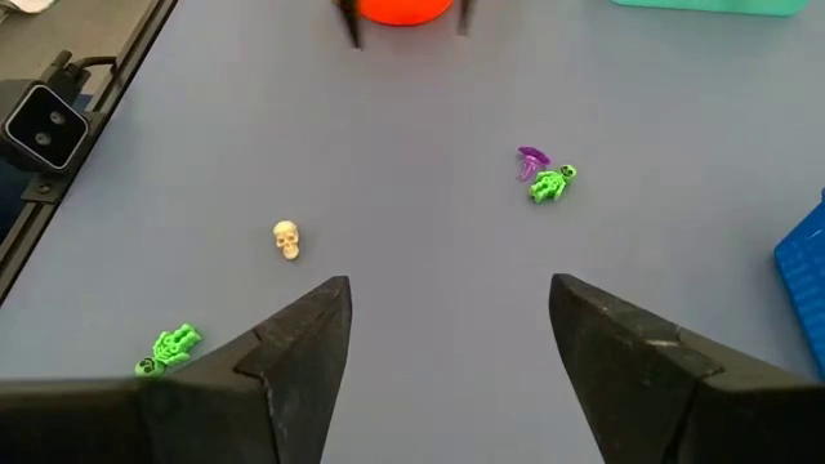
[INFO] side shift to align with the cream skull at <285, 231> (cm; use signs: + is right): -8.9
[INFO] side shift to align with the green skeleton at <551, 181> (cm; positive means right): +8.1
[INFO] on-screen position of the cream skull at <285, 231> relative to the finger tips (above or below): above
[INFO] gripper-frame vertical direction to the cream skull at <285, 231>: down
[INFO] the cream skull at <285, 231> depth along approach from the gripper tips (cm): 14.6
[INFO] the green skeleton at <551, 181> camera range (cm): 27.5
